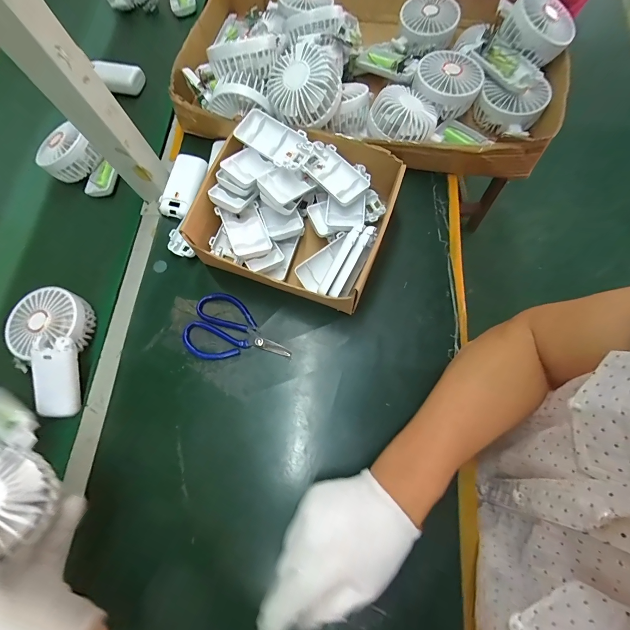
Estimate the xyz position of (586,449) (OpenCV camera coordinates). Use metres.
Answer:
(0.201, 0.100, 0.232)

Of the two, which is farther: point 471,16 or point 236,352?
point 471,16

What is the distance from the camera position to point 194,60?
0.446 meters

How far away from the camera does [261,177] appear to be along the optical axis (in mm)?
363

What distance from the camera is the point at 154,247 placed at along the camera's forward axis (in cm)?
41.6

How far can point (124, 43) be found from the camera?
604mm

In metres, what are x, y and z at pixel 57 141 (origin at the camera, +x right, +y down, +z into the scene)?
(-0.359, -0.242, 0.437)

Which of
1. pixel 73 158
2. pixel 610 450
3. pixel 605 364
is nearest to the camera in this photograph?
pixel 610 450

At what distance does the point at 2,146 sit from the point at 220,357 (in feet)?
1.680

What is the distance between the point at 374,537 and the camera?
241mm

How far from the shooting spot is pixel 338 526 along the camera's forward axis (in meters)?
0.243

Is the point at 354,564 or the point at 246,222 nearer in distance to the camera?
the point at 354,564

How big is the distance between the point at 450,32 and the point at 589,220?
1001 millimetres

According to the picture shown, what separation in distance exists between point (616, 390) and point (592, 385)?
0.067ft

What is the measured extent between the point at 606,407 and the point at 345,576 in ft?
0.731

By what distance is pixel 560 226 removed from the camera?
42.88 inches

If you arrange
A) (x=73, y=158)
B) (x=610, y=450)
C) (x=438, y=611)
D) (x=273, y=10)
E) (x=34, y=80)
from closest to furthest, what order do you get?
(x=610, y=450) < (x=34, y=80) < (x=438, y=611) < (x=73, y=158) < (x=273, y=10)

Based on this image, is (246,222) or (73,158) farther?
(73,158)

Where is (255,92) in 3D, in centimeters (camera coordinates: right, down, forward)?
(-7.2, -27.0, 38.1)

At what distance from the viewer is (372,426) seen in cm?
34.6

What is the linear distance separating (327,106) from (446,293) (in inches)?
10.33

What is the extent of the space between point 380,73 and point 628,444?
513mm

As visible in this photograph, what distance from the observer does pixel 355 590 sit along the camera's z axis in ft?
0.769
